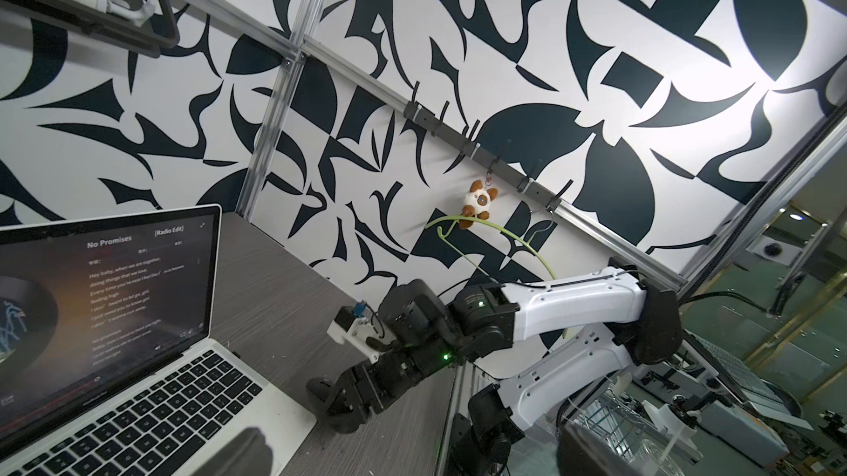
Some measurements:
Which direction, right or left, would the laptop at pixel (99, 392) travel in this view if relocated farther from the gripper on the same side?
left
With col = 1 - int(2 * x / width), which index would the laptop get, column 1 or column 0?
column 1
